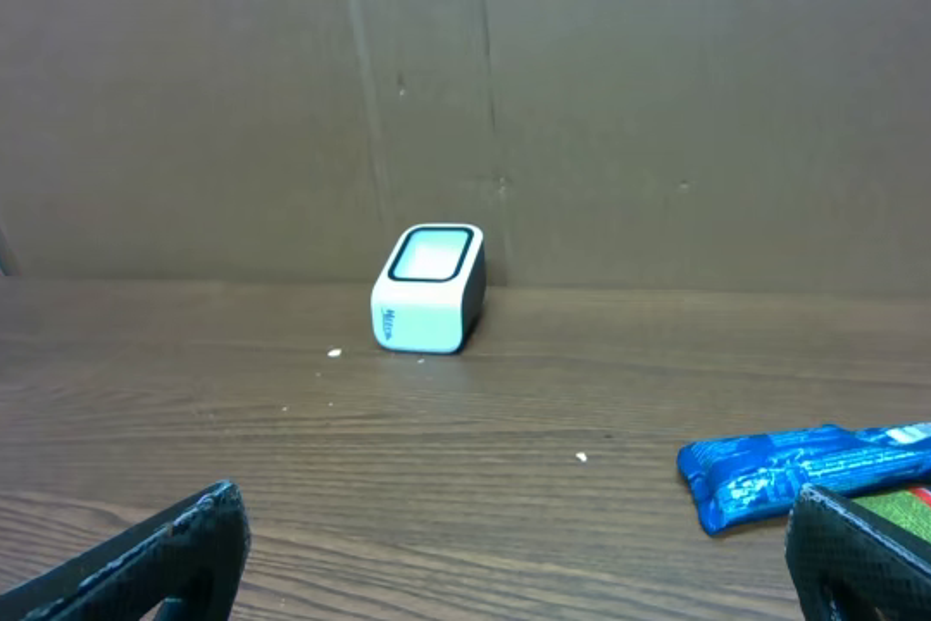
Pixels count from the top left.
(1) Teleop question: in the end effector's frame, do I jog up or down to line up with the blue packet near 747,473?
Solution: down
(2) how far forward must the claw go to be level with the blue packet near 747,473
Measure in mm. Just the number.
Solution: 181
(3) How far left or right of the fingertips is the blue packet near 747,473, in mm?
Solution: right: 133
